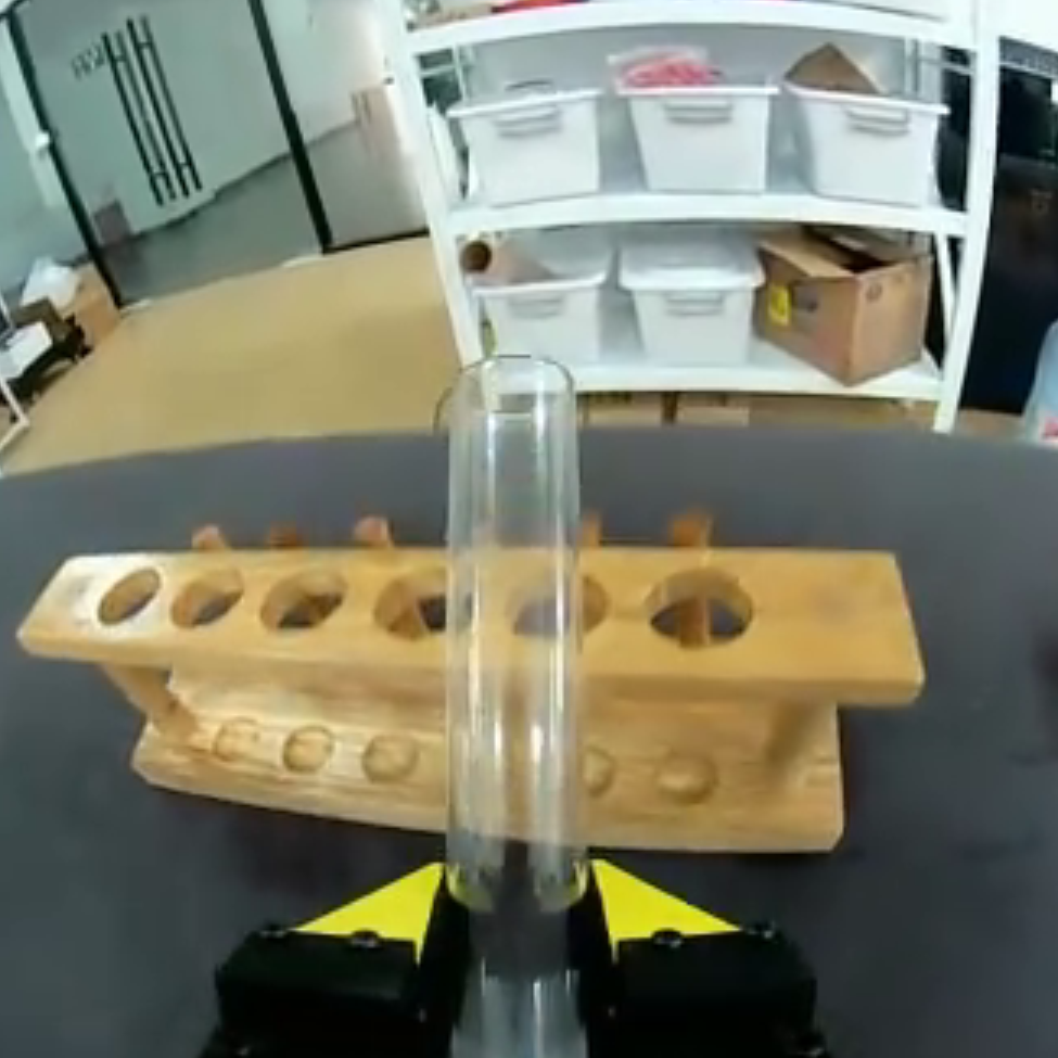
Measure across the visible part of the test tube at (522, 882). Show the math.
True size ≈ 2.0 cm
Edge pixels: (447, 882), (584, 882)
Size in pixels = 584 - 447 = 137 px
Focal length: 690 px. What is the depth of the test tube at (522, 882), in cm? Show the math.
Depth = focal length × true size / size in pixels = 690 × 2.0 / 137 = 10.1 cm
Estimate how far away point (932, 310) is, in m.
1.343
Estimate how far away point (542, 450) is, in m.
0.110
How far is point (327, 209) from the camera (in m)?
2.854
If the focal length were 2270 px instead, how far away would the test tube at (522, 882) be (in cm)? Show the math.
Depth = focal length × true size / size in pixels = 2270 × 2.0 / 137 = 33.1 cm
